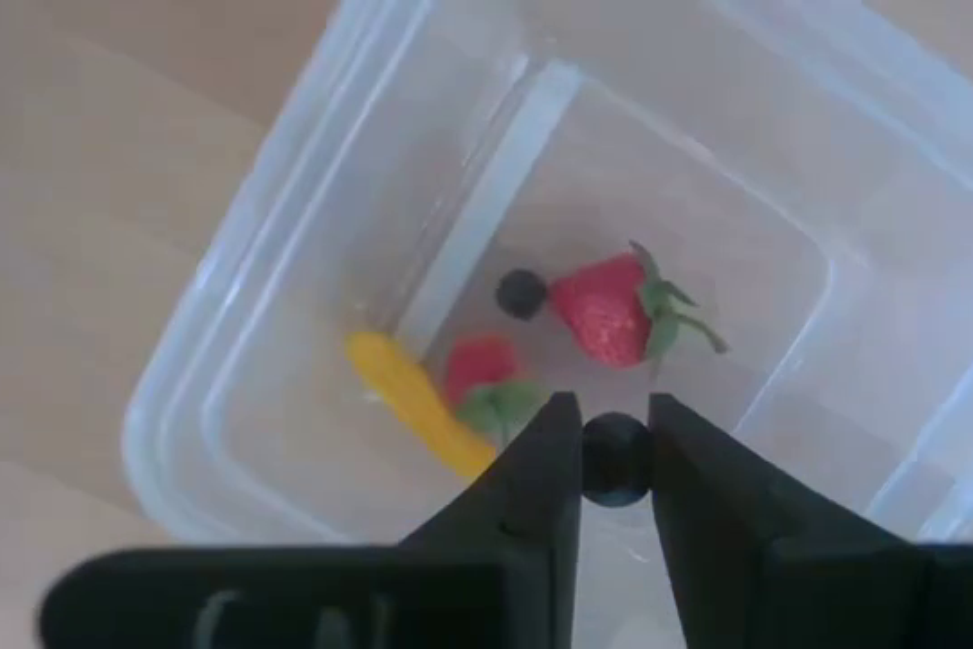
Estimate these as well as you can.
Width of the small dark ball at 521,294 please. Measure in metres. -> 0.015 m
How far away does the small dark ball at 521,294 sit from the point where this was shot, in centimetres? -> 18.6 cm
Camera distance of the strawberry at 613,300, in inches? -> 6.5 in
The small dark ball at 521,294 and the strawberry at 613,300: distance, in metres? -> 0.035 m
